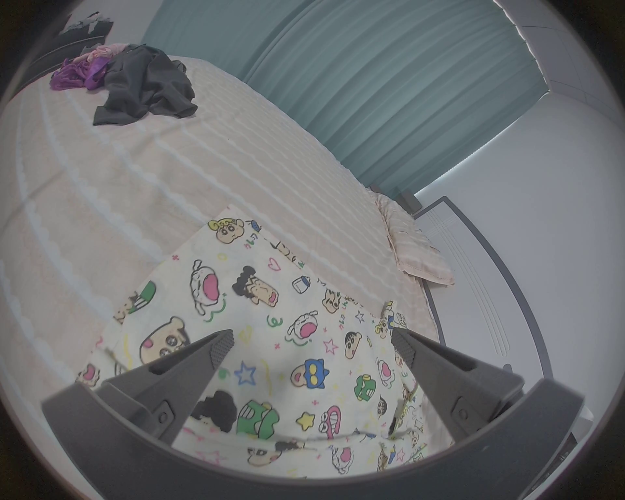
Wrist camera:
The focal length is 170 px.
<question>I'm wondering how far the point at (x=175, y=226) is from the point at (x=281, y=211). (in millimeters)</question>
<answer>195mm.</answer>
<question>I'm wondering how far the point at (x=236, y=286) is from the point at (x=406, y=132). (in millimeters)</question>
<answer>1566mm.</answer>
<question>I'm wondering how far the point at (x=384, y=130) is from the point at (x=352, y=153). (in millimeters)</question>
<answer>321mm.</answer>
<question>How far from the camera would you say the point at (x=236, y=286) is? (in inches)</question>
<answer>7.5in.</answer>
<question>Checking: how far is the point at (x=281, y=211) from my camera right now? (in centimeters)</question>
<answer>32.6cm.</answer>
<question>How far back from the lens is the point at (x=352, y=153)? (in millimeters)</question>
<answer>1263mm.</answer>
